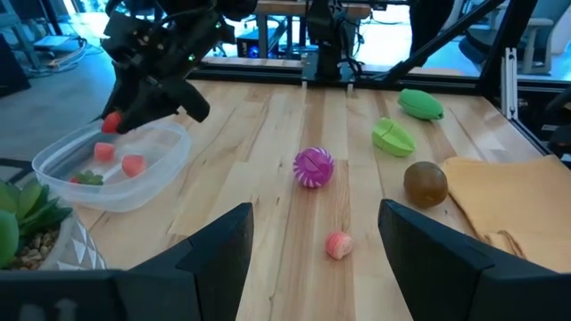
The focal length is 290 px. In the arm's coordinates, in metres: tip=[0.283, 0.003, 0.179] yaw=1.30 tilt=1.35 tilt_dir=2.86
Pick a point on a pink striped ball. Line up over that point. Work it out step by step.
Pink striped ball: at (314, 165)
Going straight down, the gripper lands: below the image
Gap right in the image: about 0.029 m
Gap up in the image: about 0.237 m
Image right, in the arm's axes = (cos(yaw), sin(yaw)) = (cos(1.30), sin(1.30)) = (0.267, 0.964)
Image up, in the arm's axes = (-sin(yaw), cos(yaw)) = (-0.964, 0.267)
Move = gap right * image right + gap up * image up = 0.029 * (0.267, 0.964) + 0.237 * (-0.964, 0.267) = (-0.221, 0.091) m
New position = tip + move = (0.283, 0.003) + (-0.221, 0.091) = (0.062, 0.094) m
Distance to move = sqrt((-0.221)^2 + 0.091^2) = 0.239 m
Already lined up (within 0.02 m)? 0.239 >= 0.02, so no
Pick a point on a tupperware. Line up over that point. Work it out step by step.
Tupperware: at (159, 141)
Going straight down, the gripper lands: below the image
Gap right in the image: about -0.222 m
Gap up in the image: about 0.348 m
Image right, in the arm's axes = (cos(yaw), sin(yaw)) = (cos(1.30), sin(1.30)) = (0.267, 0.964)
Image up, in the arm's axes = (-sin(yaw), cos(yaw)) = (-0.964, 0.267)
Move = gap right * image right + gap up * image up = -0.222 * (0.267, 0.964) + 0.348 * (-0.964, 0.267) = (-0.395, -0.121) m
New position = tip + move = (0.283, 0.003) + (-0.395, -0.121) = (-0.112, -0.118) m
Distance to move = sqrt((-0.395)^2 + (-0.121)^2) = 0.413 m
Already lined up (within 0.02 m)? 0.413 >= 0.02, so no
